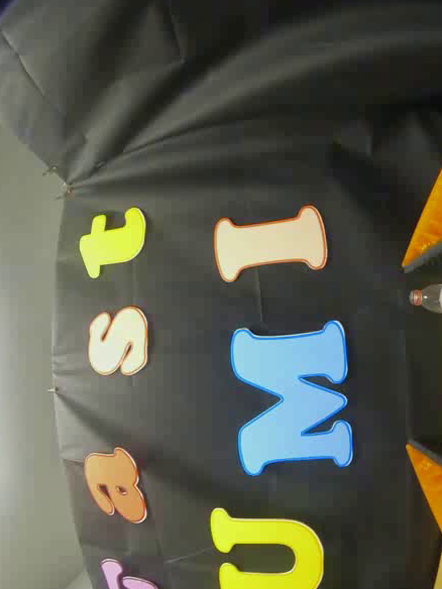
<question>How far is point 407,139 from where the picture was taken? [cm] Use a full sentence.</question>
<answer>Along the camera's viewing axis, point 407,139 is 71.8 centimetres out.</answer>
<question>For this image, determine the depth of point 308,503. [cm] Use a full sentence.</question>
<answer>From where the picture was taken, point 308,503 is about 64.1 centimetres away.</answer>
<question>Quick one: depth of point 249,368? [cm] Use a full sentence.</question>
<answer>The range from the camera to point 249,368 is 76.7 centimetres.</answer>
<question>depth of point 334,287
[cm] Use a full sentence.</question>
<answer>By my estimate, point 334,287 is 73.8 centimetres from the camera.</answer>
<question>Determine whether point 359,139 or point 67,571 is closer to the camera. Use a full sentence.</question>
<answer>In the depth comparison of point 359,139 and point 67,571, the closer one is point 359,139.</answer>
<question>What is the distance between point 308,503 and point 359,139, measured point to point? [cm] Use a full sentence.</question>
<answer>The direct distance between point 308,503 and point 359,139 works out to 99.6 centimetres.</answer>
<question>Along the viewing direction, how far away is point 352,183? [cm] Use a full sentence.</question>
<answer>Point 352,183 lies at roughly 77.2 centimetres from the camera.</answer>
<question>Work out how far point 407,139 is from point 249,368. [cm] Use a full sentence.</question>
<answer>The actual distance between point 407,139 and point 249,368 is close to 83.0 centimetres.</answer>
